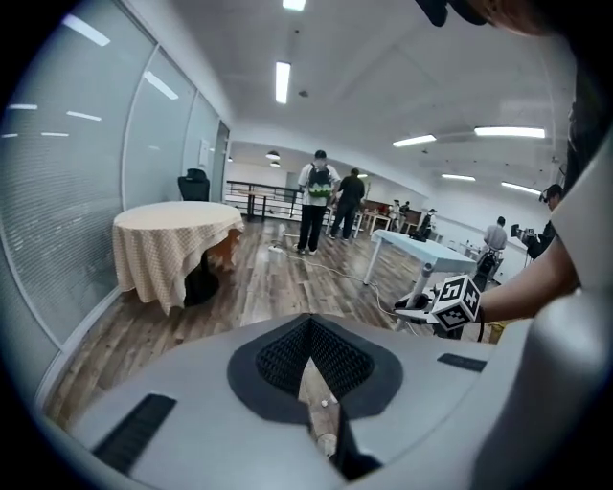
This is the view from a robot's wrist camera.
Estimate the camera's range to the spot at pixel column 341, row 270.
211.1 cm
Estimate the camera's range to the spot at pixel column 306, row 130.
352.5 cm
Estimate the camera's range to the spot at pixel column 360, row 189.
310.3 cm
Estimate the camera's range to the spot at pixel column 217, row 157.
283.8 cm
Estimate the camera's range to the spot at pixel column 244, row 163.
433.7 cm
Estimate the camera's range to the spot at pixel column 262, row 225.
354.1 cm
